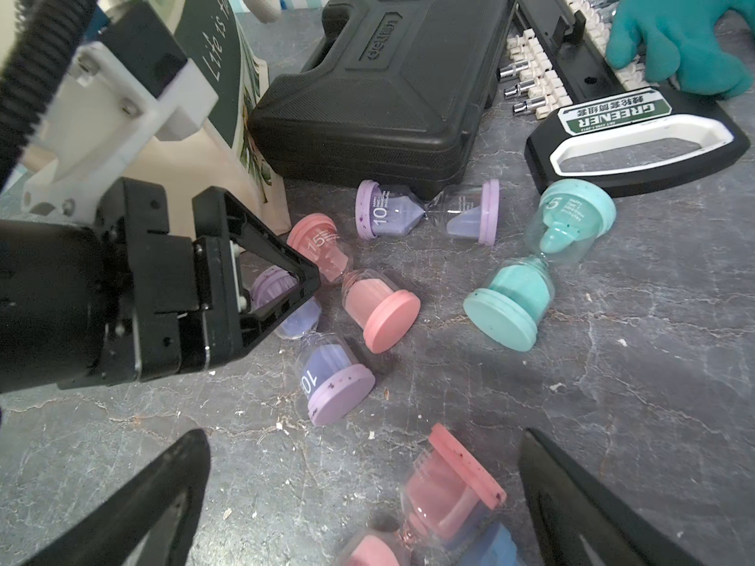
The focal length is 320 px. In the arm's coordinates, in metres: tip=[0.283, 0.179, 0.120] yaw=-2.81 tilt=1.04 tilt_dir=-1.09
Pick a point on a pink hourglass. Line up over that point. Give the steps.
Pink hourglass: pixel (448, 485)
Going straight down, the gripper lands at: (411, 470)
Gap right in the picture ~ 0.021 m
Gap up in the picture ~ -0.007 m
Picture right, in the arm's axes = (cos(yaw), sin(yaw)) = (cos(-2.81), sin(-2.81)) = (-0.946, -0.326)
Picture up, in the arm's axes = (-sin(yaw), cos(yaw)) = (0.326, -0.946)
Move = gap right * picture right + gap up * picture up = 0.021 * (-0.946, -0.326) + (-0.007) * (0.326, -0.946) = (-0.022, 0.000) m
Goal = tip + move = (0.283, 0.179) + (-0.022, 0.000) = (0.261, 0.179) m
Distance to move = sqrt((-0.022)**2 + 0.000**2) = 0.022 m
Lined up before moving (within 0.02 m)? 0.022 >= 0.02, so no
